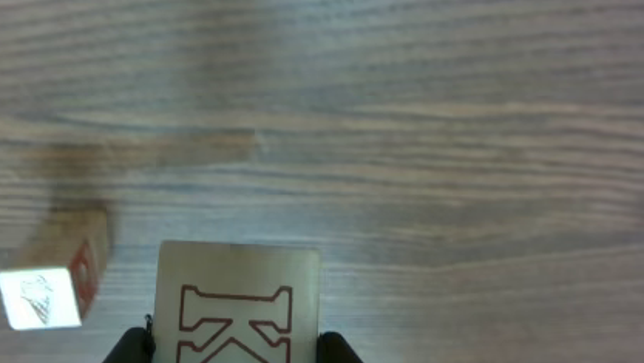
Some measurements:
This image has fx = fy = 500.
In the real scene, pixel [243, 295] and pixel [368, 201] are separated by 17.3 centimetres, point to point.
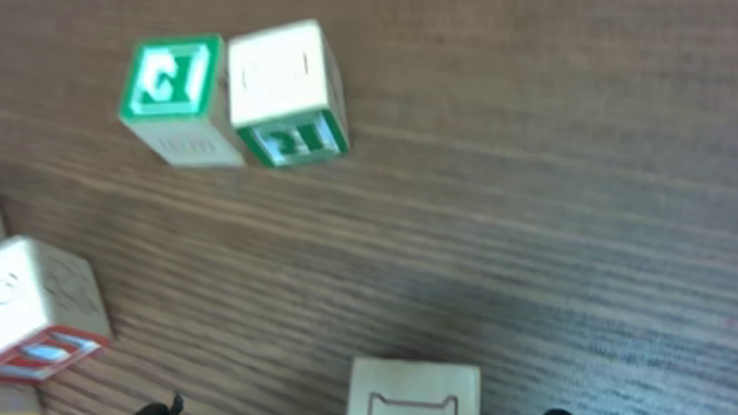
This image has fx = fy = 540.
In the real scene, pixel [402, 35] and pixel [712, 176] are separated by 11.0 centimetres, point to point.
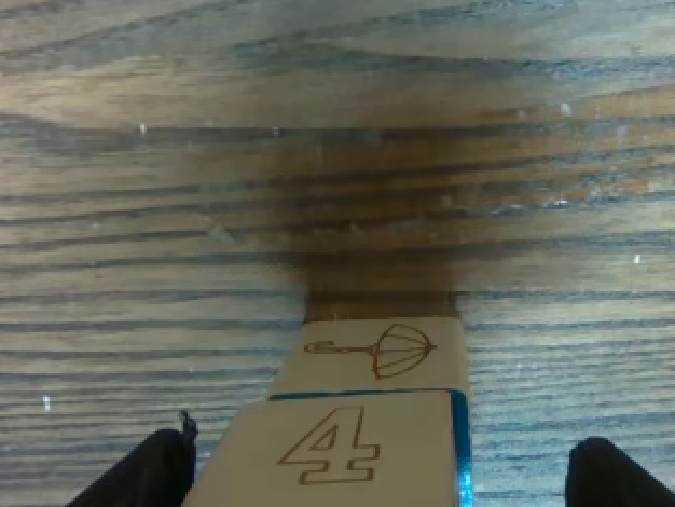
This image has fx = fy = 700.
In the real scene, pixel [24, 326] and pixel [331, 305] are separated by 6.0 centimetres, point to point.
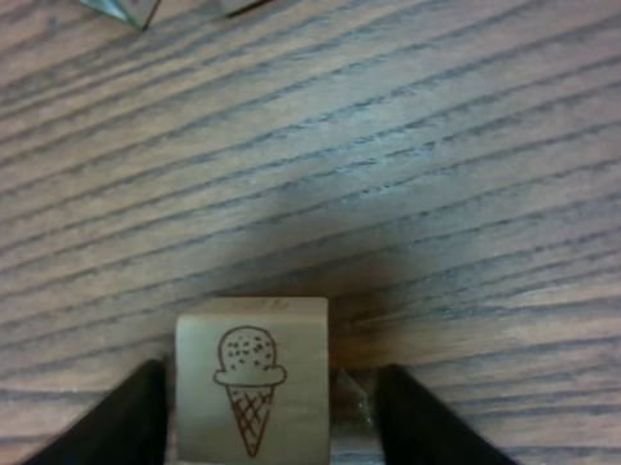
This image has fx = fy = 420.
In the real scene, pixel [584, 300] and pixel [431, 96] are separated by 6.4 centimetres, point to point.
